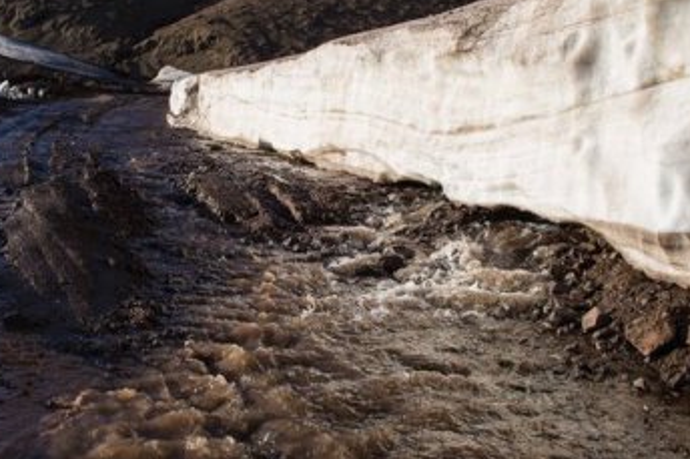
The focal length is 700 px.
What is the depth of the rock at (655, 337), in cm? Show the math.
Edges: (624, 335), (679, 335)
True size ≈ 24.4 cm
Size in the image = 679 − 624 = 55 px
Depth = focal length × true size ÷ size in the image = 700 × 24.4 ÷ 55 = 310.5 cm
